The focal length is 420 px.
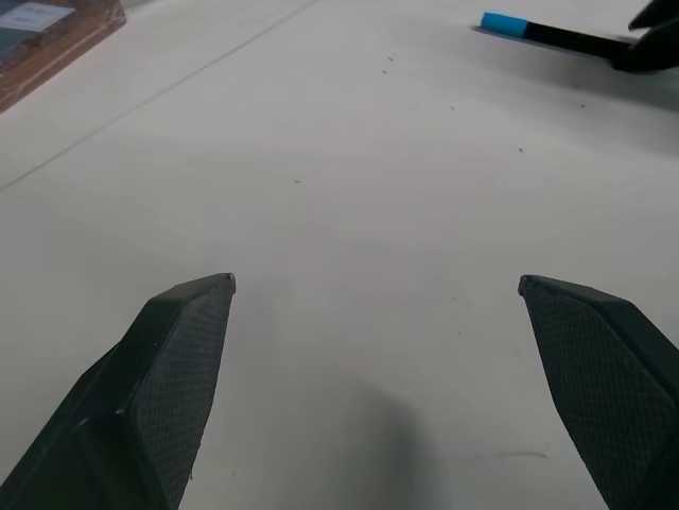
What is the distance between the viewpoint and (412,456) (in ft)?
0.383

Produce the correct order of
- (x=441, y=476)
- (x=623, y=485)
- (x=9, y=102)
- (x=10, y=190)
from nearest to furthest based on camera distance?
(x=623, y=485) < (x=441, y=476) < (x=10, y=190) < (x=9, y=102)

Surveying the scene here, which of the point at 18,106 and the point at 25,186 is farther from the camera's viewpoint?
the point at 18,106

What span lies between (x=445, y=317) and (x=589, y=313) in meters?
0.072

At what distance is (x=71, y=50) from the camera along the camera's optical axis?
271 mm

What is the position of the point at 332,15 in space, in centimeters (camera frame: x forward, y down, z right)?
(32.6, -19.0, -0.6)

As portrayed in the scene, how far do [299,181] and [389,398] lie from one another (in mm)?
109

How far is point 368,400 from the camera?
0.127 metres

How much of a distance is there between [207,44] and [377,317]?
0.249m

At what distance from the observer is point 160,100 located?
0.244 meters

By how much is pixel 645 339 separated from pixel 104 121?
0.259m

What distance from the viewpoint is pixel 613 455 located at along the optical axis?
0.067 meters

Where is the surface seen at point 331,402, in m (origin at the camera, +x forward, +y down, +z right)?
(0.126, 0.044, -0.003)

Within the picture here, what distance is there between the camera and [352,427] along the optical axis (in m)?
0.122

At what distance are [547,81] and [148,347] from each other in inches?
11.07

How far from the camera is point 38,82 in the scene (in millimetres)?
254

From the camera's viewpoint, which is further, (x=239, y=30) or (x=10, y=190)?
(x=239, y=30)

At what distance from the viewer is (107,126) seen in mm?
228

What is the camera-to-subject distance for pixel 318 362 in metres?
0.133

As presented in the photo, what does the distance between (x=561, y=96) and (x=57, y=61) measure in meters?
0.314

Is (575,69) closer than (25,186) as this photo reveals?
No

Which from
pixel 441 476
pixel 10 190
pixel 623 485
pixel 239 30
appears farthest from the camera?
pixel 239 30

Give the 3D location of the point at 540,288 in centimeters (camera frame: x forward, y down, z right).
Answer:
(9.3, 0.7, 4.5)
